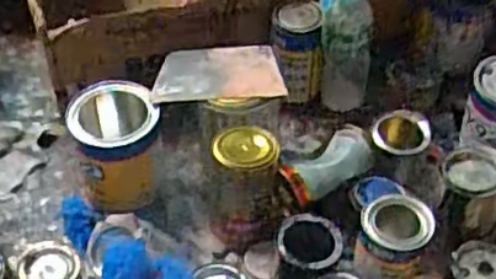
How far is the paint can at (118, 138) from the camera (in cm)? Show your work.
Edge pixels: (112, 80), (112, 213)
True size ≈ 16.0 cm
Size in pixels = 213 - 80 = 133 px
Focal length ≈ 780 px
Depth = focal length · true size / size in pixels = 780 · 16.0 / 133 = 93.8 cm
